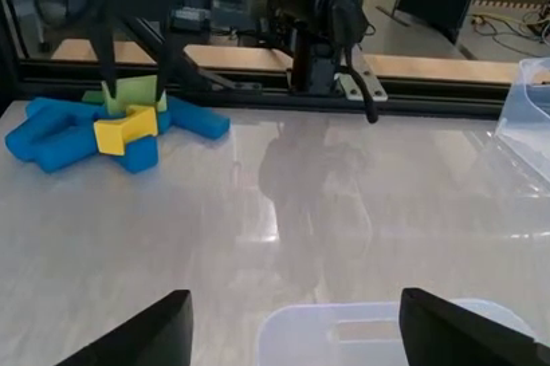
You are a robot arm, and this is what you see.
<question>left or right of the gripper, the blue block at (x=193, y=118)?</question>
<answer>left</answer>
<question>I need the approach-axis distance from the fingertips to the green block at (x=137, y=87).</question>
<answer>about 38.1cm</answer>
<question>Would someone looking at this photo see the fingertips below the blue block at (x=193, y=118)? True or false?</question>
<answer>true</answer>
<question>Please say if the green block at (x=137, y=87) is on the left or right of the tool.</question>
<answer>left</answer>
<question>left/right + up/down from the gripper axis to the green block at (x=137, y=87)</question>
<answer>left 13.4cm, up 4.6cm</answer>
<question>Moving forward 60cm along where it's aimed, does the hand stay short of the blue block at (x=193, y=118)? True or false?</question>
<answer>false</answer>
